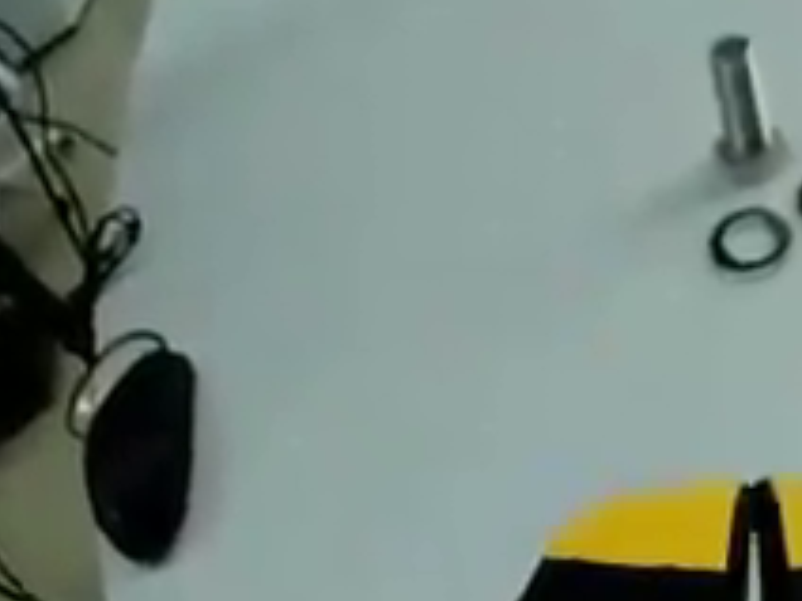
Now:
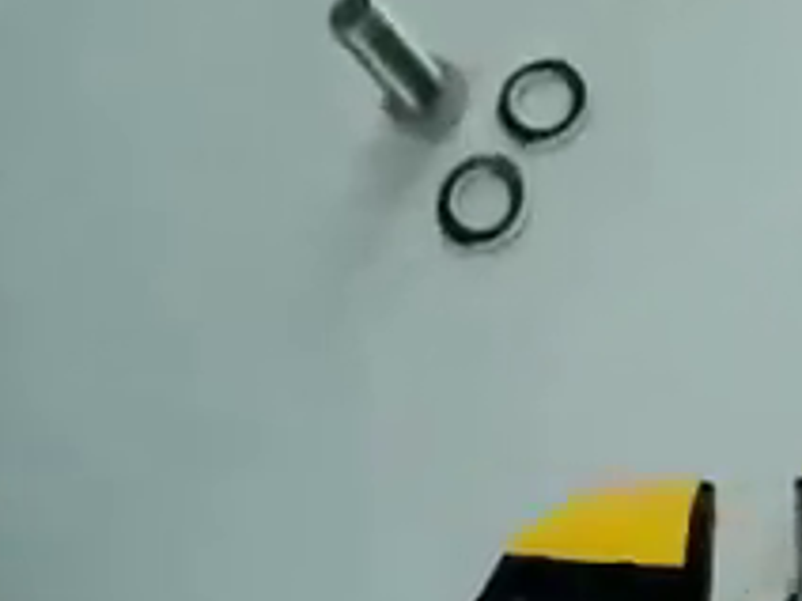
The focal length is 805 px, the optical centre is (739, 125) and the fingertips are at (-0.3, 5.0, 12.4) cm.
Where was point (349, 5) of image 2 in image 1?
[730, 45]
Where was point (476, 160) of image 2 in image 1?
[760, 211]
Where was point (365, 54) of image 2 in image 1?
[724, 89]
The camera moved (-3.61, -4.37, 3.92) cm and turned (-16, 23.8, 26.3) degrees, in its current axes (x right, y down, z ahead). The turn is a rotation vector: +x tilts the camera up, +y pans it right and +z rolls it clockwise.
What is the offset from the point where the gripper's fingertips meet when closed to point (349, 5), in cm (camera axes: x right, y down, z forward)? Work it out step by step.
Same point in image 1: (730, 45)
Lens distortion: too large to triangulate
Depth by eye: about 24.6 cm
Right of the camera: about -13.1 cm
Down from the camera: about -4.0 cm
Offset = (right, down, depth) - fingertips = (-13.1, -4.0, 24.6) - (-0.3, 5.0, 12.4) = (-12.8, -9.0, 12.2) cm
If I closed now, would that point be between the fingertips? no
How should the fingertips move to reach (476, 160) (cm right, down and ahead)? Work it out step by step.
Same point in image 1: (760, 211)
Lens distortion: small
Without the rotation = (760, 211) rotated by (16, -23.8, -26.3) degrees = (404, 49)
Disparity in y = 49 - 160 = -111 px
Pixels from centre = 49 - 125 = -76 px
Depth = (focal length * move down - pixels from centre * move ahead) / disparity = (805 * (-4.37) - (-76) * 3.92) / (-111) = (-3517.85 - (-297.92)) / (-111) = -3219.93 / (-111) = 29.0 cm
Right of the camera: about -9.9 cm
Down from the camera: about 1.3 cm
Offset = (right, down, depth) - fingertips = (-9.9, 1.3, 29.0) - (-0.3, 5.0, 12.4) = (-9.6, -3.7, 16.6) cm
If I closed now, would that point be between the fingertips? no
